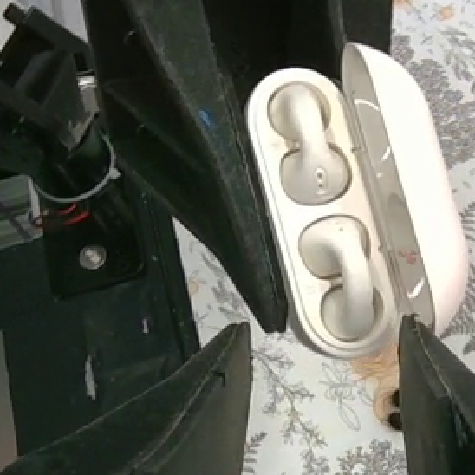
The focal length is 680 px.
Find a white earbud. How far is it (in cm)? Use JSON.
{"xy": [337, 241], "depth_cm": 14.6}
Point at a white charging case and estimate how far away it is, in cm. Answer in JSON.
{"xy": [378, 122], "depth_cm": 14.0}
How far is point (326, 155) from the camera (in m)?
0.149
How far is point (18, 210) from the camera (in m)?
0.526
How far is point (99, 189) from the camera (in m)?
0.507
